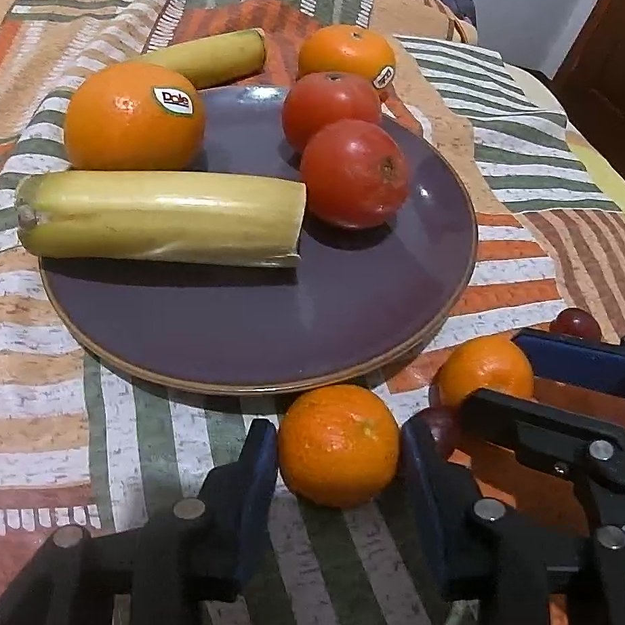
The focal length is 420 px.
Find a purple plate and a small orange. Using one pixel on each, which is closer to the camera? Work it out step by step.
Purple plate: pixel (273, 322), depth: about 15.0 cm
Small orange: pixel (339, 445), depth: about 10.8 cm
Comparison: 10.8 < 15.0
Answer: small orange
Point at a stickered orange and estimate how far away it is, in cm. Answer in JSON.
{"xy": [349, 54], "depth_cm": 21.5}
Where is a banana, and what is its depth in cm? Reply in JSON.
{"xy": [165, 217], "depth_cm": 12.7}
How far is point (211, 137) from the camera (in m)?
0.197
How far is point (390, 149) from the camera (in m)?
0.154
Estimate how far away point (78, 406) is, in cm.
11.8
